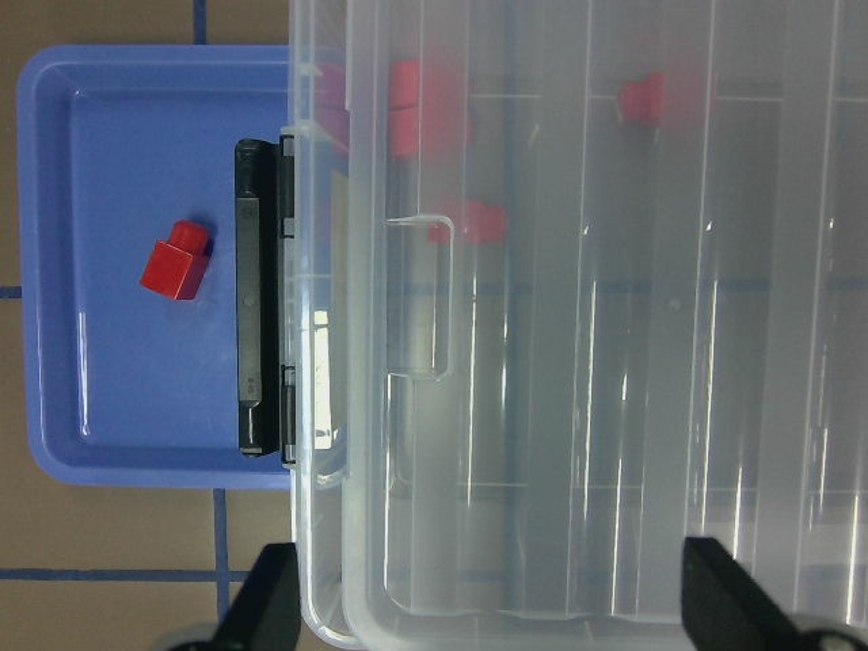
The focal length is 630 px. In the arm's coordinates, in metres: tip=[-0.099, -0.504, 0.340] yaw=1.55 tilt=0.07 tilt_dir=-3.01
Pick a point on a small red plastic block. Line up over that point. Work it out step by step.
Small red plastic block: at (178, 262)
Going straight down, the gripper lands at: (461, 381)
Error right in the image ≈ -0.208 m
Error up in the image ≈ 0.097 m
Image right, in the arm's axes = (cos(yaw), sin(yaw)) = (cos(1.55), sin(1.55)) = (0.021, 1.000)
Image up, in the arm's axes = (-sin(yaw), cos(yaw)) = (-1.000, 0.021)
Move = error right × image right + error up × image up = -0.208 × (0.021, 1.000) + 0.097 × (-1.000, 0.021) = (-0.101, -0.206) m
Goal = tip + move = (-0.099, -0.504) + (-0.101, -0.206) = (-0.200, -0.710) m
Distance to move = √((-0.101)² + (-0.206)²) = 0.229 m
Lined up before the move (within 0.02 m)? 0.229 ≥ 0.02, so no
